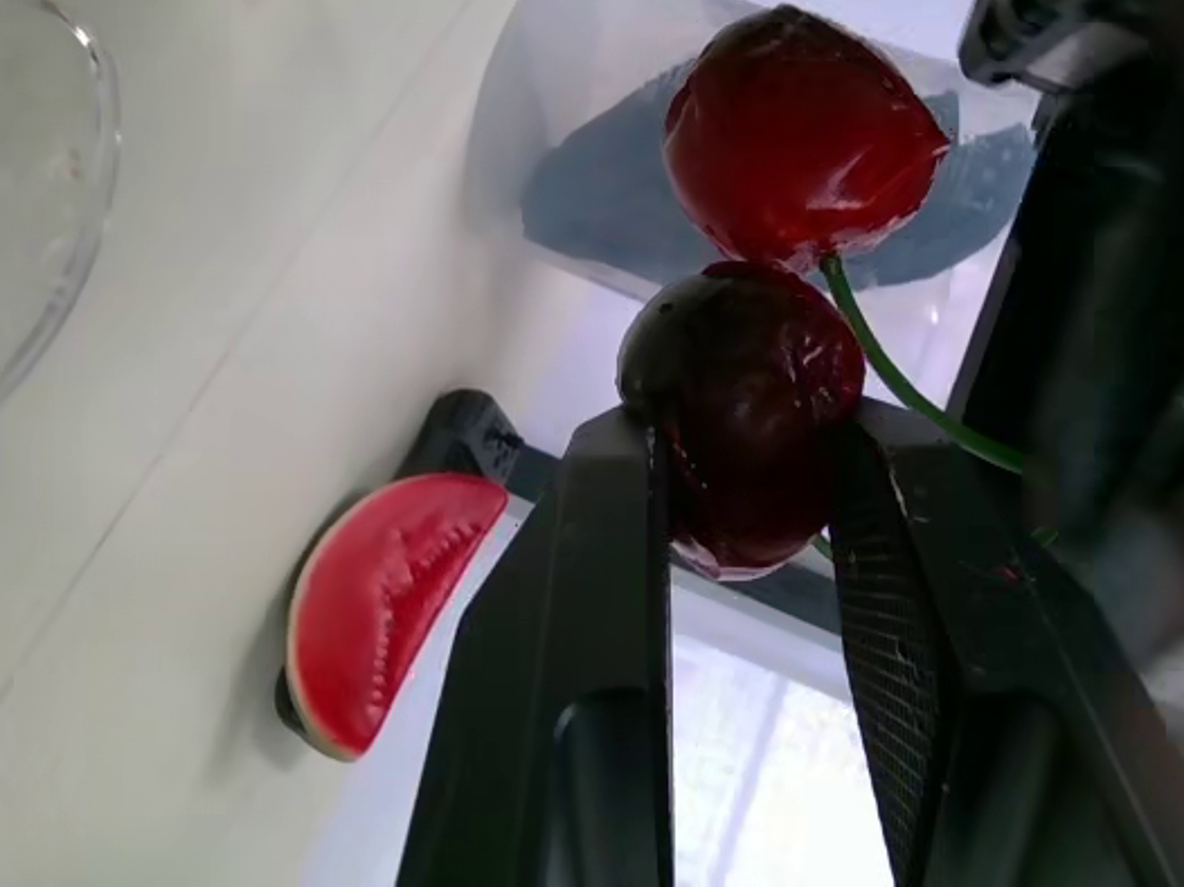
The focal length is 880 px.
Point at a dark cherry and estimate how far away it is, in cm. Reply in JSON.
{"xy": [737, 410], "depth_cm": 8.9}
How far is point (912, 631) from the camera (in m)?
0.06
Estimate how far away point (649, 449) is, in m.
0.09
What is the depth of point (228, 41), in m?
0.24
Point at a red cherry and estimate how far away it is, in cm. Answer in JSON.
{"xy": [804, 133], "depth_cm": 9.8}
